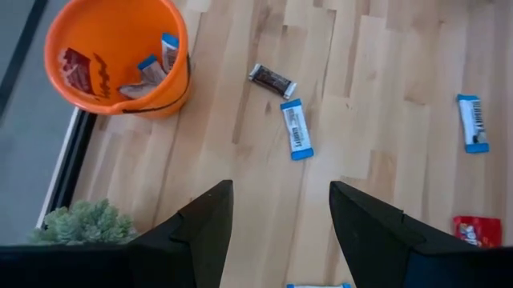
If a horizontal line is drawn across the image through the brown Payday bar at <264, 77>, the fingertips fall below it.
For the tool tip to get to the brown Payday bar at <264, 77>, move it 0.1 centimeters left, 1.7 centimeters up and 34.6 centimeters forward.
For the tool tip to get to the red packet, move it 31.4 centimeters right, 19.0 centimeters down and 22.1 centimeters forward.
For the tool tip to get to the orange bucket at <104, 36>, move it 23.0 centimeters left, 7.8 centimeters up and 29.9 centimeters forward.
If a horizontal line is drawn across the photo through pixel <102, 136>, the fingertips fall below it.
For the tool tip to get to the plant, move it 21.1 centimeters left, 13.5 centimeters down and 15.8 centimeters forward.
